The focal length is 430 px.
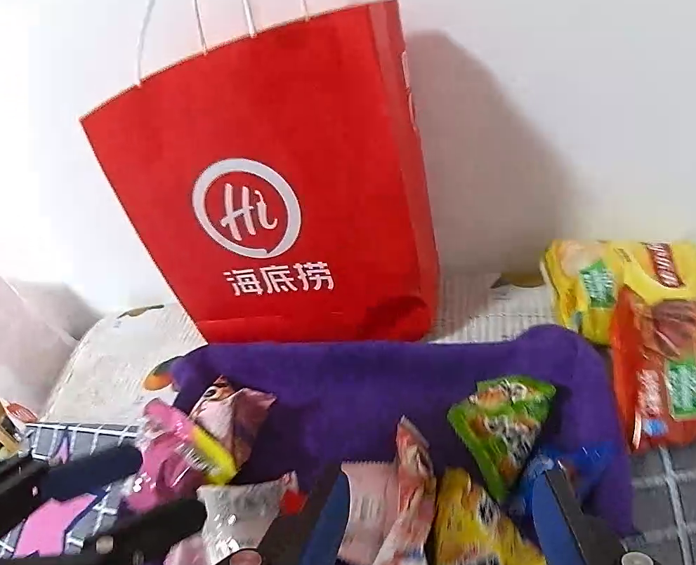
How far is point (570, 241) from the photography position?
1.135 feet

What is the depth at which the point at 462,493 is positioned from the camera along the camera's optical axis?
196 millimetres

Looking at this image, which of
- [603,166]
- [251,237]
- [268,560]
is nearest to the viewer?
[268,560]

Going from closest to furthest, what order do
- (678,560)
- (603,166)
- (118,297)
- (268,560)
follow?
(268,560)
(678,560)
(603,166)
(118,297)

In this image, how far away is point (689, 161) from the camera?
31.1cm

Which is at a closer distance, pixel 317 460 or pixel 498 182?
pixel 317 460

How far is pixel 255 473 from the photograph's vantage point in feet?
0.991

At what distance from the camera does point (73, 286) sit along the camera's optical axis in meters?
0.560

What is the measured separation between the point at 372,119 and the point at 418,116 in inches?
5.18

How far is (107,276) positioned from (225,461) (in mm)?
398

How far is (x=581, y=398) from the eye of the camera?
0.241 m

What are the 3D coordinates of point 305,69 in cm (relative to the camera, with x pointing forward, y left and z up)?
(23.1, 3.0, 12.5)

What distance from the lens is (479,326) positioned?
1.212 feet

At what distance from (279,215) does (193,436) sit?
16.1cm

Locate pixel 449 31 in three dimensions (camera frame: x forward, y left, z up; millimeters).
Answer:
(306, -68, 211)

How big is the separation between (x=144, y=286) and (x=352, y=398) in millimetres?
356

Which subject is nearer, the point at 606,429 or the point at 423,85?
the point at 606,429

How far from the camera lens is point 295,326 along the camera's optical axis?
369 millimetres

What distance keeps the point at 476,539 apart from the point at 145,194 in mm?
324

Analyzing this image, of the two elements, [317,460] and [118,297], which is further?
[118,297]

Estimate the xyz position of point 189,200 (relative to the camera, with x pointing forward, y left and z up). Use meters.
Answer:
(0.303, 0.118, 0.064)

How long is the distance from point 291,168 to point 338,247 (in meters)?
0.068

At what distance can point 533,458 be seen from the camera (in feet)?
0.783
